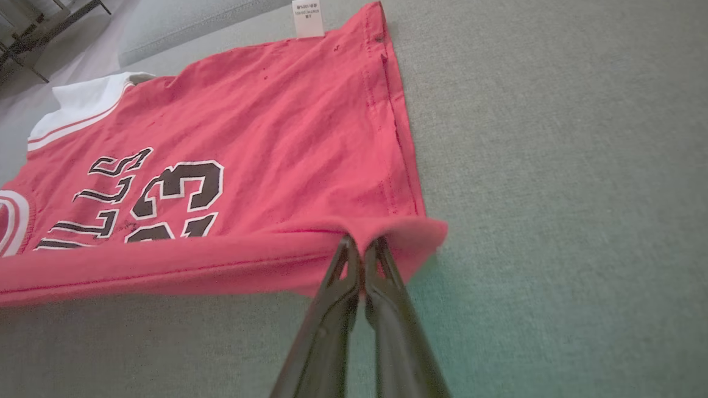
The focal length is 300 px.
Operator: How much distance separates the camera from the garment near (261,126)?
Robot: 25 centimeters
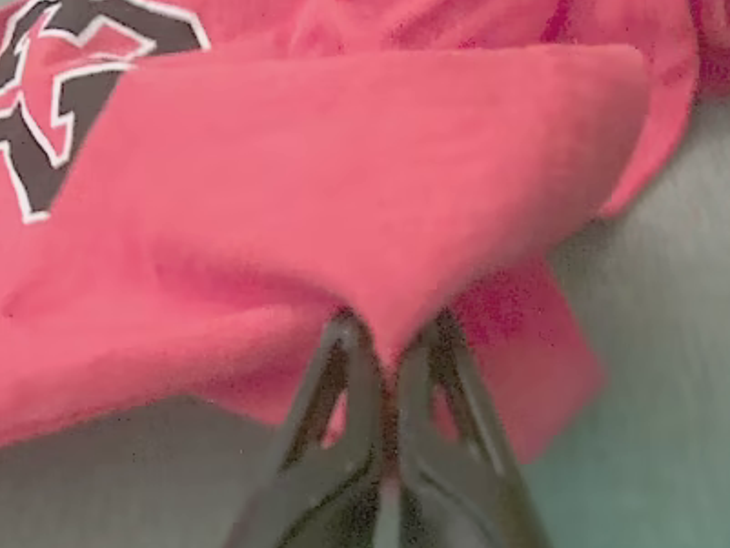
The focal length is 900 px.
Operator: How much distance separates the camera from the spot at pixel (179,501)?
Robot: 17 centimeters
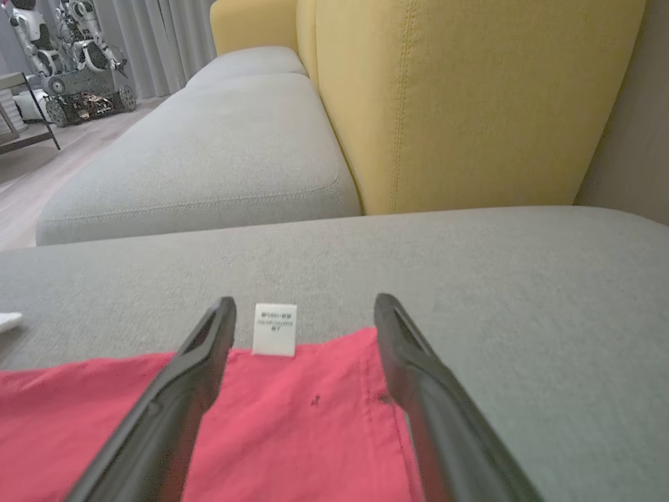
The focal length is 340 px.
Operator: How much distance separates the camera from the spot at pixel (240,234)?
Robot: 37 centimeters
